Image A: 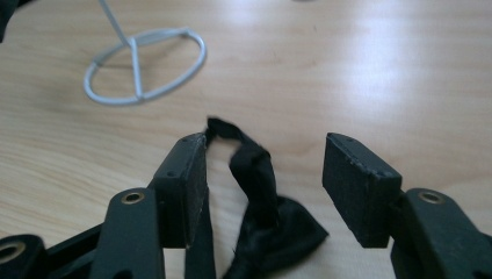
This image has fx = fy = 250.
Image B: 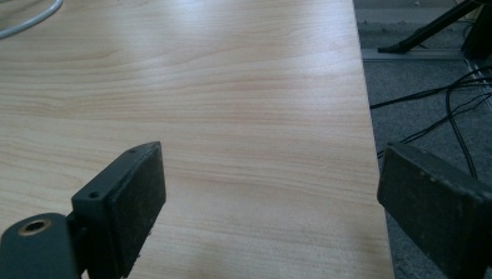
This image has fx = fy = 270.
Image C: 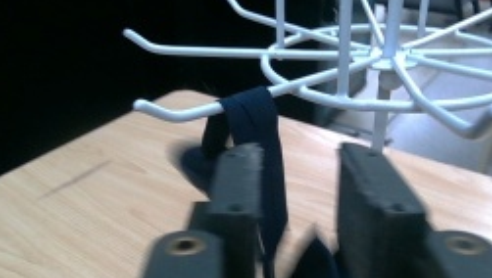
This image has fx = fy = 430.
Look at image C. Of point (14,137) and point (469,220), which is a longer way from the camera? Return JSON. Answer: {"result": "point (14,137)"}
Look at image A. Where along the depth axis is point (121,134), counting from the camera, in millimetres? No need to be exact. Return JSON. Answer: {"result_mm": 214}
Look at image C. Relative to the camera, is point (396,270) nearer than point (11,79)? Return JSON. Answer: {"result": true}
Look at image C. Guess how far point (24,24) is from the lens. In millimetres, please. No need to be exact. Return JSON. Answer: {"result_mm": 1053}
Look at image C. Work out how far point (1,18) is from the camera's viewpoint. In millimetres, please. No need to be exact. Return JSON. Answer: {"result_mm": 1005}
